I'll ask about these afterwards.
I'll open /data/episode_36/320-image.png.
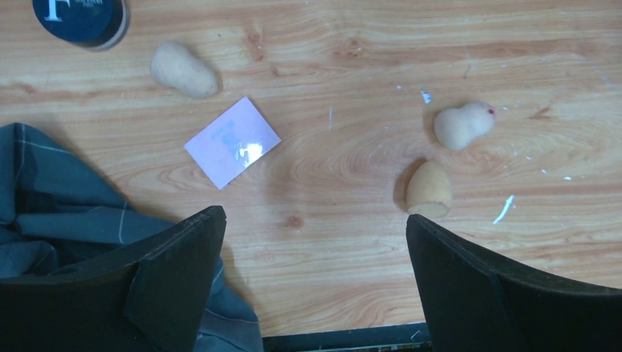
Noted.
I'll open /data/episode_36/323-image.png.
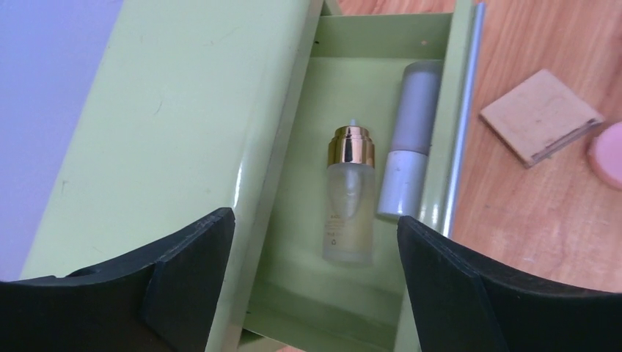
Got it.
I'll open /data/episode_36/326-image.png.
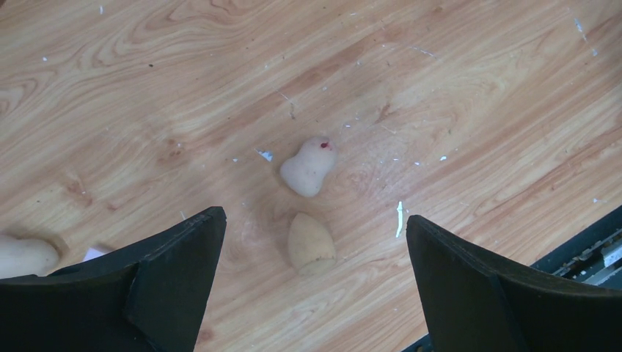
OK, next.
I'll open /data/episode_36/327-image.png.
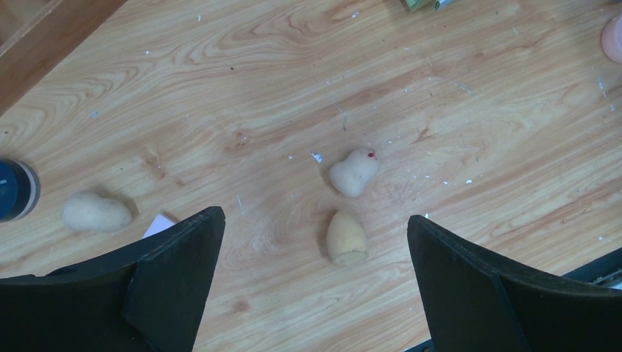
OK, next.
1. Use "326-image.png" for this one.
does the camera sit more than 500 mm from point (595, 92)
No.
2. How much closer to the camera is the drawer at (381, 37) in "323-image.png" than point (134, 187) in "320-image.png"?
48 mm.
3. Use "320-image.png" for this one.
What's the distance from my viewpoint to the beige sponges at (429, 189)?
Approx. 272 mm.
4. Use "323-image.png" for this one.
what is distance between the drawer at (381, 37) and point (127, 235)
Approx. 226 mm.
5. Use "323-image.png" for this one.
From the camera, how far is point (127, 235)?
Approx. 182 mm.
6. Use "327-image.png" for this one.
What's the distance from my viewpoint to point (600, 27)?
Approx. 356 mm.
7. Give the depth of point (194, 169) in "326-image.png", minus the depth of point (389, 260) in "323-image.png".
49 mm.
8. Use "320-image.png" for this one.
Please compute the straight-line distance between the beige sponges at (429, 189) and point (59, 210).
Approx. 328 mm.
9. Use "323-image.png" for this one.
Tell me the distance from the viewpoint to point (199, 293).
Approx. 108 mm.
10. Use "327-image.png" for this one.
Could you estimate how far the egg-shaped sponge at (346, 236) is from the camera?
Approx. 297 mm.
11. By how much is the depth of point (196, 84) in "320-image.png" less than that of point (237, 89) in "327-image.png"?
66 mm.
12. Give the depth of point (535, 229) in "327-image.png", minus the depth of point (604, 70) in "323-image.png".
71 mm.
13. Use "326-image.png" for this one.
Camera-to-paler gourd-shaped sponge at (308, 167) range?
Approx. 256 mm.
